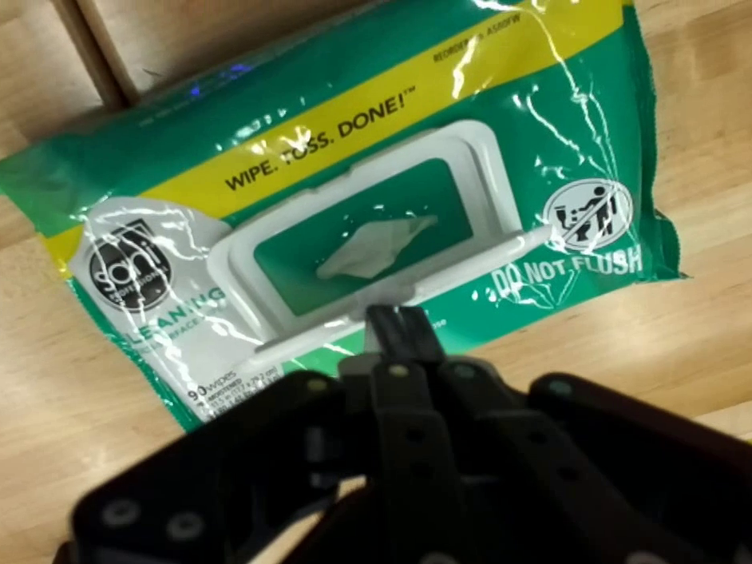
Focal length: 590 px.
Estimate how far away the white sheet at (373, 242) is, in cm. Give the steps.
Physical span ≈ 1.9 cm
Opposite edges: (358, 227), (393, 263)
Apparent span = √((393 - 358)² + (263 - 227)²) = 50 px
Depth = focal length × physical span / apparent span = 590 × 1.9 / 50 = 22.4 cm
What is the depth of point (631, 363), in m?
0.306
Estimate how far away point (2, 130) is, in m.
0.233
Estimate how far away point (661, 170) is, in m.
0.256
